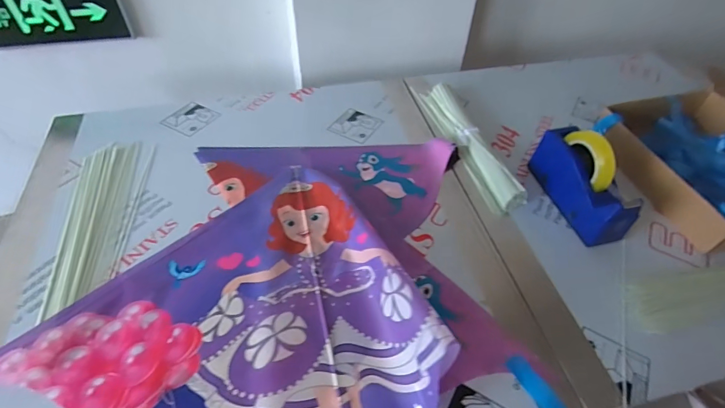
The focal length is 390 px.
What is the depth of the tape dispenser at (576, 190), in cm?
68.1
